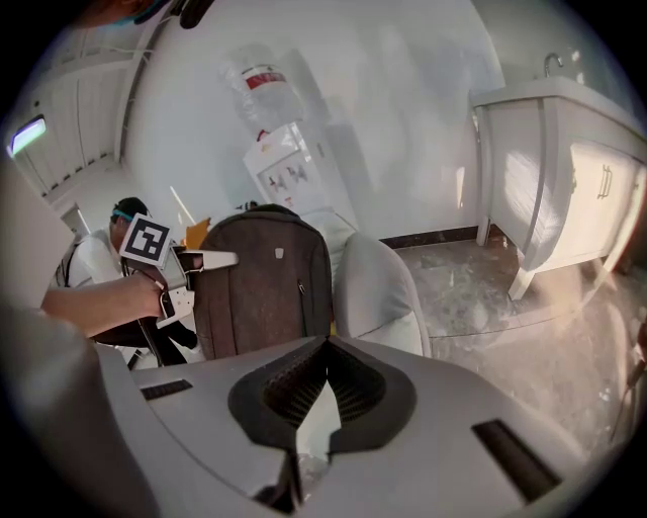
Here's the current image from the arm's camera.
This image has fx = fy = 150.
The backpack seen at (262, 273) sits 281 millimeters from the camera.
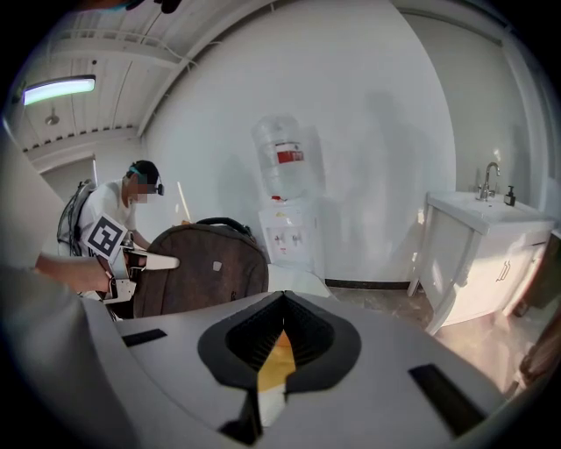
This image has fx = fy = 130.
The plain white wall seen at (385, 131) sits 567 millimeters from the camera.
